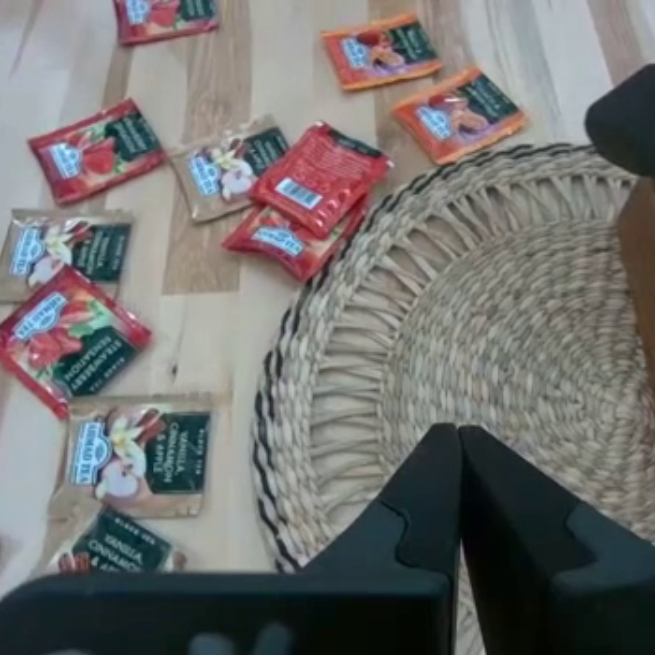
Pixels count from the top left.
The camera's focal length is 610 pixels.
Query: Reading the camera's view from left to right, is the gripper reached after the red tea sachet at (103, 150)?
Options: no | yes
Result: yes
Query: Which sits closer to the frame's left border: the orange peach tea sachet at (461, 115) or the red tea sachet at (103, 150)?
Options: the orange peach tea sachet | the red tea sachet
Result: the red tea sachet
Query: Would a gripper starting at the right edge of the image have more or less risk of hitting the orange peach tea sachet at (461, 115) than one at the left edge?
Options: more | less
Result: more
